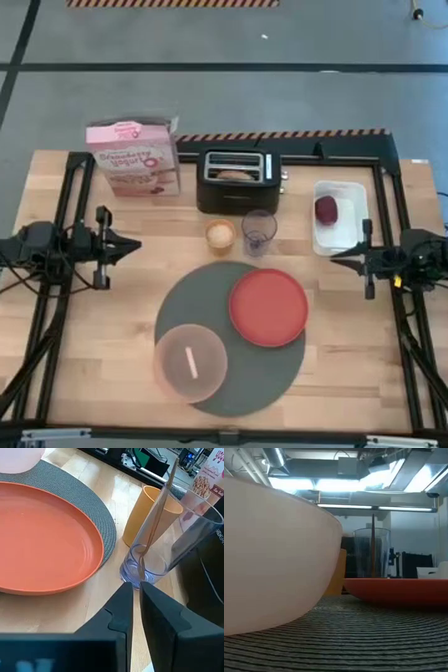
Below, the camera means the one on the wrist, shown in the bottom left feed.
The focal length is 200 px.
Operator: Left or right: which way must the jaws travel to line up with the thin golden spoon seen at (x=153, y=530)?
Robot: right
Operator: What's the depth of the thin golden spoon seen at (x=153, y=530) in this frame in cm? No need to be exact.
Robot: 24 centimeters
